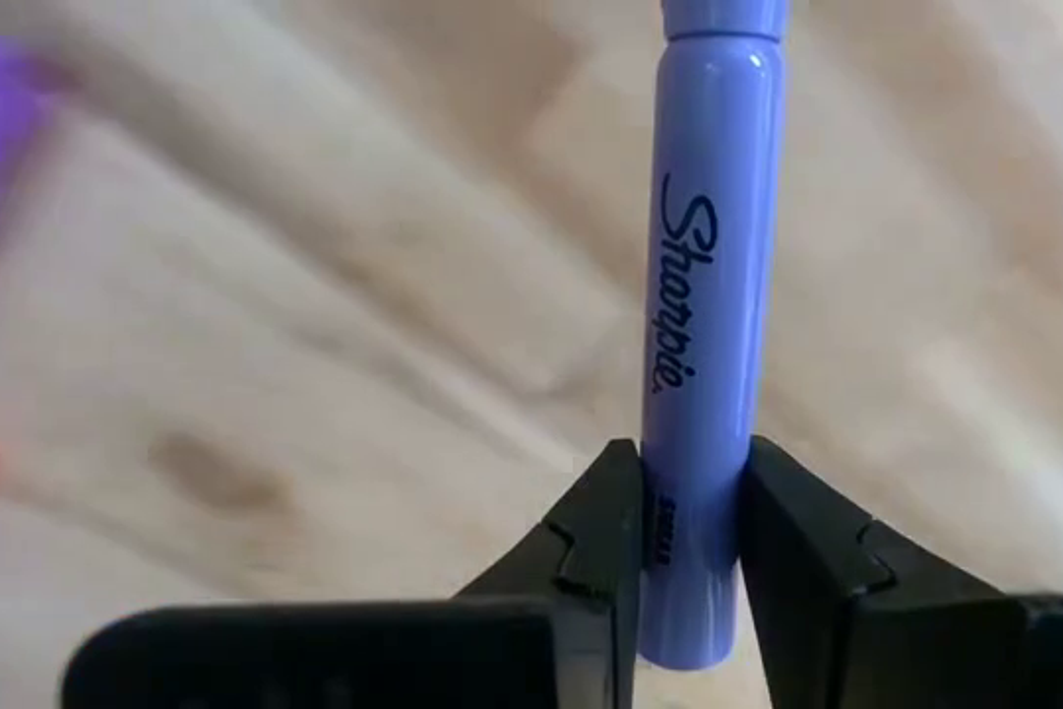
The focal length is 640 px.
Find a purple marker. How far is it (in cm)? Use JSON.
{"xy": [719, 95], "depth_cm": 7.5}
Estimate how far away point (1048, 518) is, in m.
0.24
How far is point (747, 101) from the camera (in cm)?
7.5
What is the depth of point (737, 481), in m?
0.09
